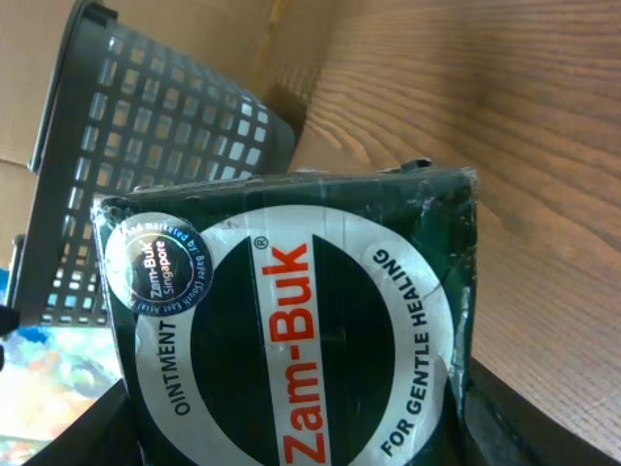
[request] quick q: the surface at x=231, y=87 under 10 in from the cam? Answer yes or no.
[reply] No
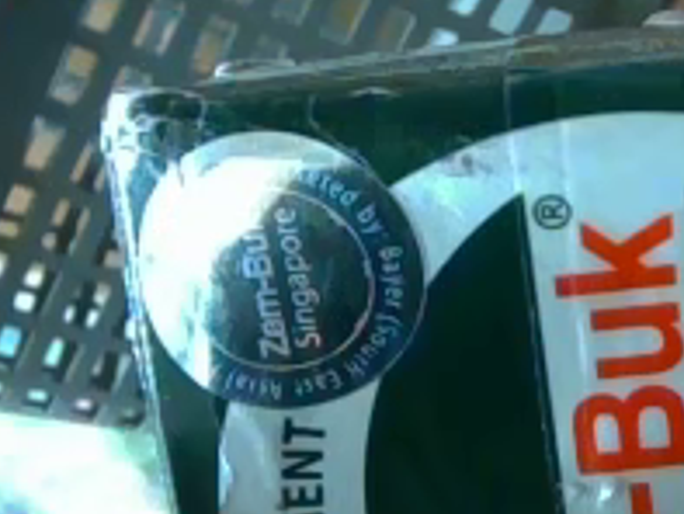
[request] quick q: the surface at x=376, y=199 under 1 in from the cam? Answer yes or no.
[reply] No
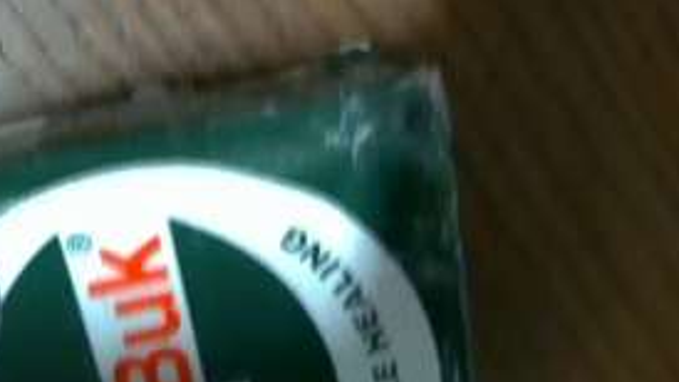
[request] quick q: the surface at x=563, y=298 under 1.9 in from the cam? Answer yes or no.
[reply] No
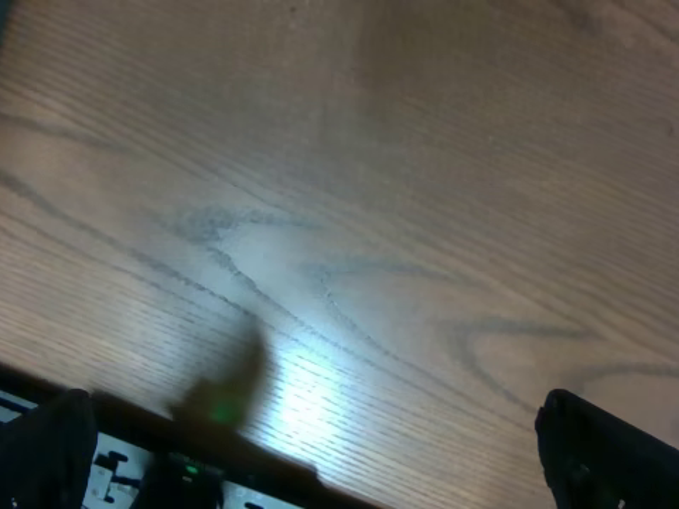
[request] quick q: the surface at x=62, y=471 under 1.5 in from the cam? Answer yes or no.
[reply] No
